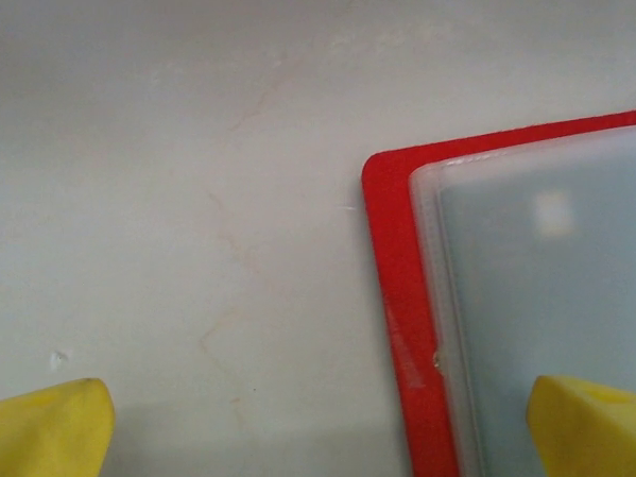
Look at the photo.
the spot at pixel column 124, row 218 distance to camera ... 11 centimetres
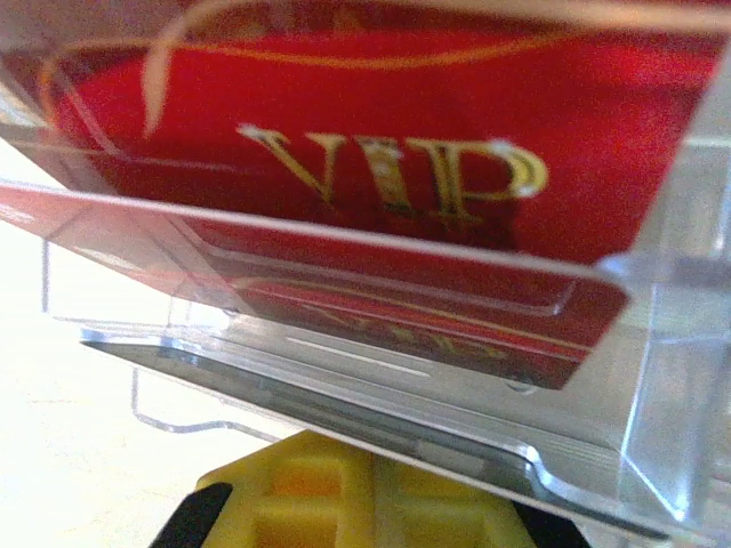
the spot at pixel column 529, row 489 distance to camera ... 6 centimetres
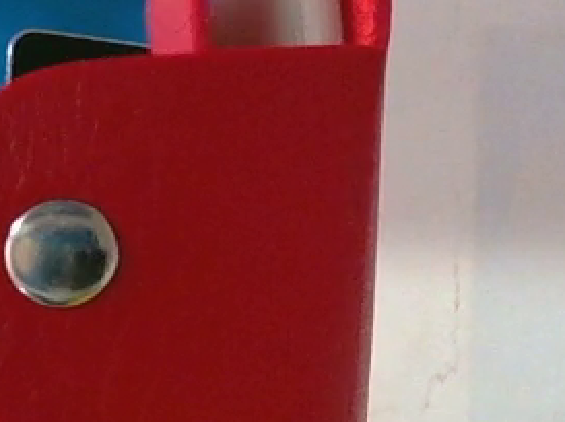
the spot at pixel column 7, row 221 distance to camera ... 8 centimetres
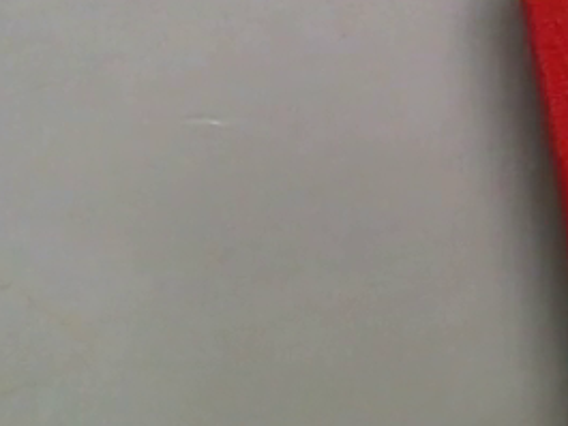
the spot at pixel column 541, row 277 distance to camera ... 10 centimetres
